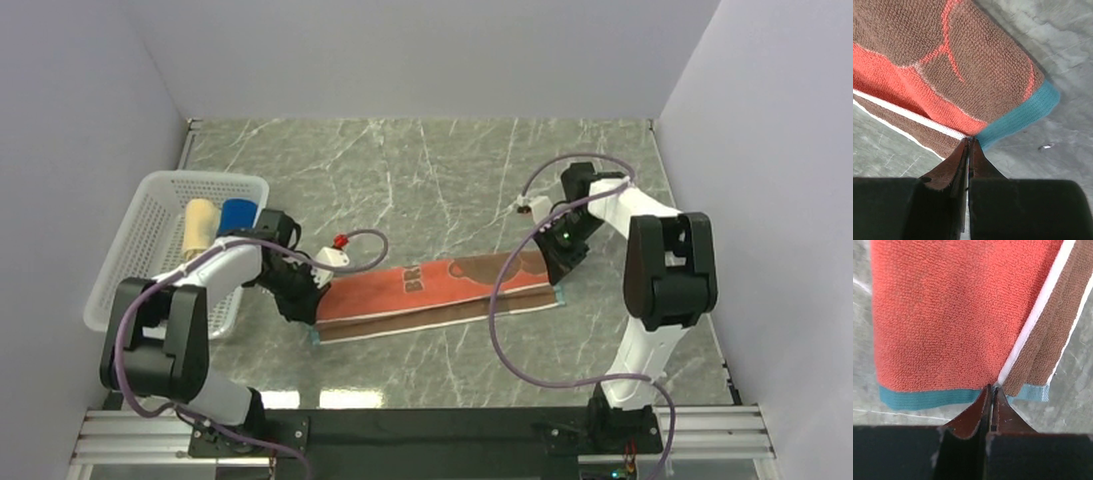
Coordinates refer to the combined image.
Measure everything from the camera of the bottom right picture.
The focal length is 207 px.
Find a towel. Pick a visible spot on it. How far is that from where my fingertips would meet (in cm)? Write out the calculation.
Where the fingertips would meet: at (994, 391), depth: about 14.9 cm
Towel: at (940, 318), depth: about 12.3 cm
Forward = object depth - fingertip depth = 12.3 - 14.9 = -2.6 cm
Right of the fingertips: about -3.1 cm
Down from the fingertips: about -4.7 cm
Distance = sqrt(forward^2 + right^2 + down^2) = sqrt((-2.6)^2 + (-3.1)^2 + (-4.7)^2) = 6.2 cm
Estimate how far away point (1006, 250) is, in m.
0.120
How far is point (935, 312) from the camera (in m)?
0.121
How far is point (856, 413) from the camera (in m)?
0.142
